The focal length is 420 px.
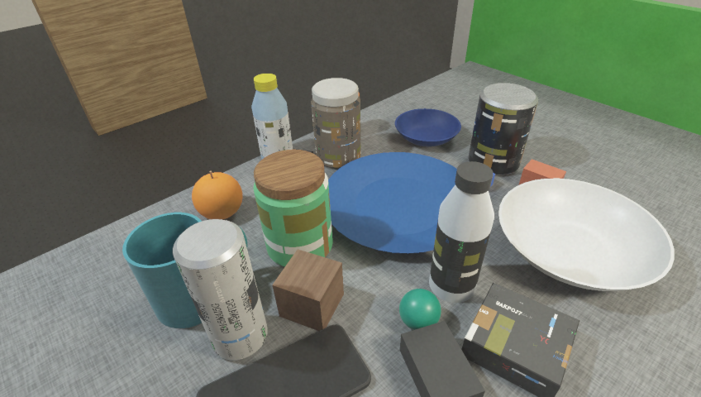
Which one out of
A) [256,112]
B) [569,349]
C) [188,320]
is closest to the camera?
[569,349]

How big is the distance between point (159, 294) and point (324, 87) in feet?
1.095

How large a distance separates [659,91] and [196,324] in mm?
769

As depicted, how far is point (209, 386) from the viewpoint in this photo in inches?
14.17

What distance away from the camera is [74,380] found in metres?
0.376

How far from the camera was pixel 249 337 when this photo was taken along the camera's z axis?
37.0 cm

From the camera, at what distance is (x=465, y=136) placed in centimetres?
67.9

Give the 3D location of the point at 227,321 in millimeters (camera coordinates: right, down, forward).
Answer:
(-101, 101, 345)

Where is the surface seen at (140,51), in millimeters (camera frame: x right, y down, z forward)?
(-1070, -746, 2124)

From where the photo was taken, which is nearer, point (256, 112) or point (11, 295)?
point (11, 295)

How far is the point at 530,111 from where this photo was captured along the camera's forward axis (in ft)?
1.748

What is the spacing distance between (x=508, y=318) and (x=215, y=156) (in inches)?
72.20

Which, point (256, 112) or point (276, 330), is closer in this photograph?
point (276, 330)

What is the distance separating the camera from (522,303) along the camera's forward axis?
0.392 meters

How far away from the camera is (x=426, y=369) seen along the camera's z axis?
34.8 cm

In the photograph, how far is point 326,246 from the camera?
1.538 ft

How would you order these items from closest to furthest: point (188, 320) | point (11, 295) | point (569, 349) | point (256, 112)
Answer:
point (569, 349) < point (188, 320) < point (11, 295) < point (256, 112)

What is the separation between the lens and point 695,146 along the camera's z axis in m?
0.640

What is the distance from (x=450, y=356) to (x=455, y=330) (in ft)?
0.172

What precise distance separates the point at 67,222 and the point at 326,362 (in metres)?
1.702

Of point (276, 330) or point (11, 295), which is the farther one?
point (11, 295)

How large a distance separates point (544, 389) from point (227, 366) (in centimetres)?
27.5

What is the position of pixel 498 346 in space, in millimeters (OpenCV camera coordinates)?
(126, 127, 358)
